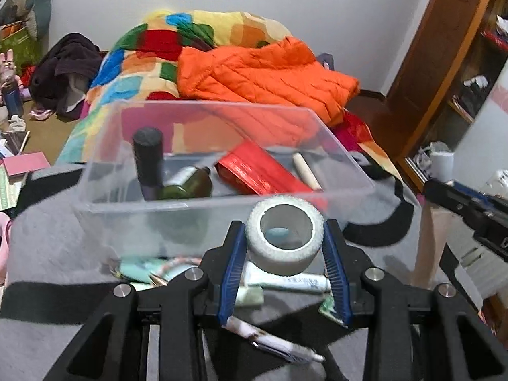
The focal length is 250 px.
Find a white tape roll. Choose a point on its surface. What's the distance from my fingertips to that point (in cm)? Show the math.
Where the fingertips would meet: pixel (285, 229), depth: about 13.1 cm
White tape roll: pixel (284, 225), depth: about 13.3 cm
Forward = object depth - fingertip depth = 13.3 - 13.1 = 0.2 cm
Right of the fingertips: about -0.1 cm
Down from the fingertips: about -0.1 cm
Straight-line distance = sqrt(forward^2 + right^2 + down^2) = sqrt(0.2^2 + (-0.1)^2 + (-0.1)^2) = 0.2 cm
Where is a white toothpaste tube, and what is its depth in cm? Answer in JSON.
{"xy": [315, 283], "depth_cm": 19.5}
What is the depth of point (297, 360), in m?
0.142
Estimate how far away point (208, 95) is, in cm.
52.6
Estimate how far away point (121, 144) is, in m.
0.250
